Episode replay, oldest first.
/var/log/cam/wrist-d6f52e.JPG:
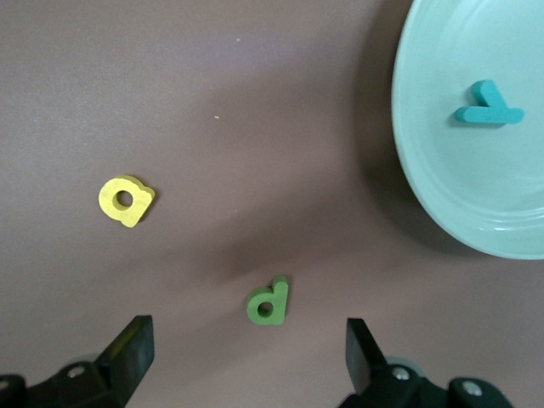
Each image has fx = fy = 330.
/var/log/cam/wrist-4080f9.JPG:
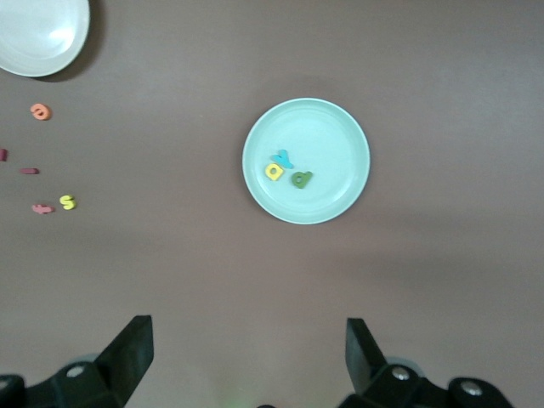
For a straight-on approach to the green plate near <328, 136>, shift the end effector 4 in to the right and 5 in up.
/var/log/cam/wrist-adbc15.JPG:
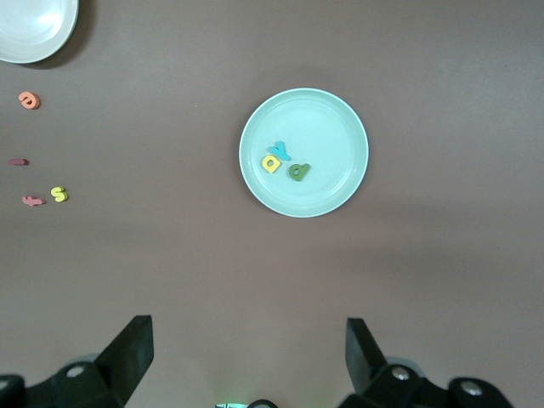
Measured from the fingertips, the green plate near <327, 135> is 16 in away.
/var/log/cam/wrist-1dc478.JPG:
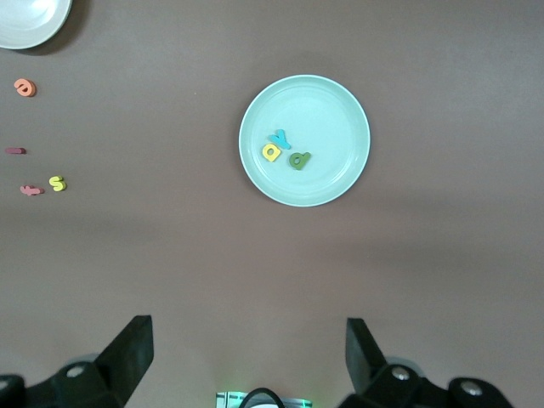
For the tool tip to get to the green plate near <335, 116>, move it 4 in to the right, 6 in up and 14 in forward.
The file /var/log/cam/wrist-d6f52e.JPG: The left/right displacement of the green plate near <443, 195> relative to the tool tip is 4 in to the right.
